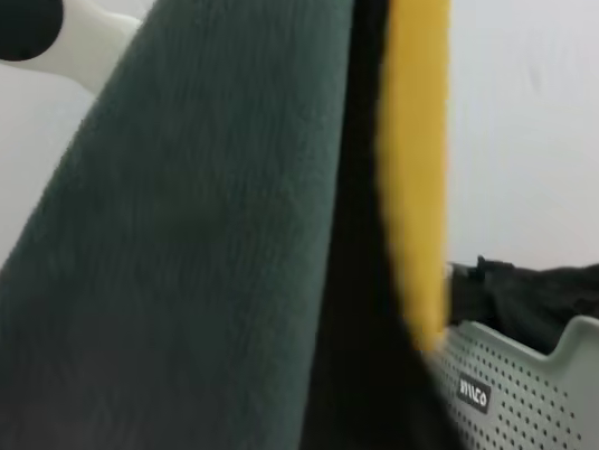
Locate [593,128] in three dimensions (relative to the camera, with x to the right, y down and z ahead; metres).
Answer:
(0.351, -0.115, 0.812)

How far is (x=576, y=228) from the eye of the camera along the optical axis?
825 mm

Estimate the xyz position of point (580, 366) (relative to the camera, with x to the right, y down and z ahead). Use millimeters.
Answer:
(184, 93, 445)

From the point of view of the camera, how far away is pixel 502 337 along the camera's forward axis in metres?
0.53

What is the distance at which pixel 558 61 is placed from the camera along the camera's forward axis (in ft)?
2.62

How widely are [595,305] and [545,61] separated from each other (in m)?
0.33

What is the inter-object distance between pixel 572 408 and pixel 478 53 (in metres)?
0.47

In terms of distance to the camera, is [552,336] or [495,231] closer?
[552,336]

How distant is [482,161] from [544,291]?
0.768 ft

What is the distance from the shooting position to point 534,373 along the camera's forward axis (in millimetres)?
488

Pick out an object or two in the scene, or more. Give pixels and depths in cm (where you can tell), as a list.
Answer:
- pale grey-green storage box (543, 405): 47.5 cm
- towel (220, 247)

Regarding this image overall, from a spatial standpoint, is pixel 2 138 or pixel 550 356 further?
pixel 2 138

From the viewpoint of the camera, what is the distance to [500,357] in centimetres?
53.6

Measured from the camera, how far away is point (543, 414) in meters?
0.47

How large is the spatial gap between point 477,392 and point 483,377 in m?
0.01

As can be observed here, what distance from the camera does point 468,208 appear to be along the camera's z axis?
2.655 feet

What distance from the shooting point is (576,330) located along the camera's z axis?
1.477ft
